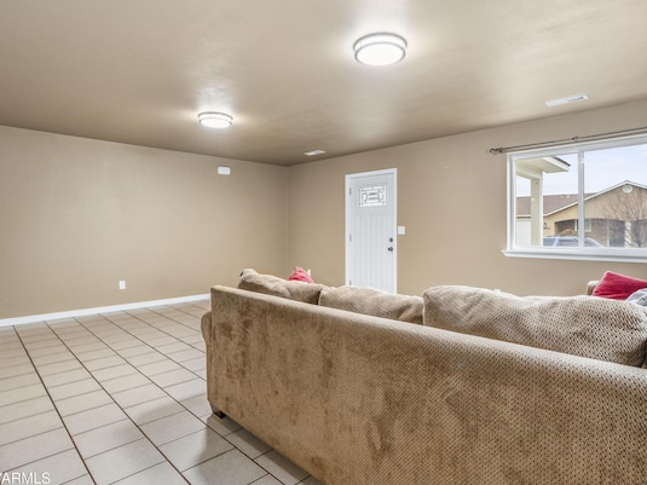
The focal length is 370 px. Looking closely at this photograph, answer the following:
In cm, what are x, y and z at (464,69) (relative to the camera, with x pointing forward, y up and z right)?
(274, 128, 105)

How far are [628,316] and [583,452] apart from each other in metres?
0.37

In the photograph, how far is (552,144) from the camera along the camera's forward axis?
3.90m

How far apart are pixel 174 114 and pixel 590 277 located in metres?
4.49

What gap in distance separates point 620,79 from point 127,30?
139 inches

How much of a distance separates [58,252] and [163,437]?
146 inches

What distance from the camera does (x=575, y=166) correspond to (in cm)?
387

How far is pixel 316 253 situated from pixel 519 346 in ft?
18.3

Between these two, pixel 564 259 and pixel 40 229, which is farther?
pixel 40 229

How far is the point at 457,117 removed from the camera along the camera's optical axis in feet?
12.9

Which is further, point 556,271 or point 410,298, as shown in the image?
point 556,271

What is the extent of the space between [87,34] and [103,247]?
135 inches

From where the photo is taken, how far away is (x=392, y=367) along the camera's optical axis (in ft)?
4.23

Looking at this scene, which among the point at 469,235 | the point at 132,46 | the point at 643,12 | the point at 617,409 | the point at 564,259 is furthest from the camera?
the point at 469,235

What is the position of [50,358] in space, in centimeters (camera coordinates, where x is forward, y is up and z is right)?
(333, -102, -239)

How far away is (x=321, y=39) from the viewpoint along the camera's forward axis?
231 cm

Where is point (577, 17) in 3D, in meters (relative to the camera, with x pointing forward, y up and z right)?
(2.05, 1.25, 1.41)

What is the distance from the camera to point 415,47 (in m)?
2.41

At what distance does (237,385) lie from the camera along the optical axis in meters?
2.05

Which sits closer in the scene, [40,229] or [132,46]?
[132,46]

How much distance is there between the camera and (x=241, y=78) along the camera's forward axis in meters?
2.91

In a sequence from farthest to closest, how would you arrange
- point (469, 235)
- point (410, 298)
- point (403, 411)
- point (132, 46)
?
point (469, 235) → point (132, 46) → point (410, 298) → point (403, 411)

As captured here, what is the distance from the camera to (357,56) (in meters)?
2.45
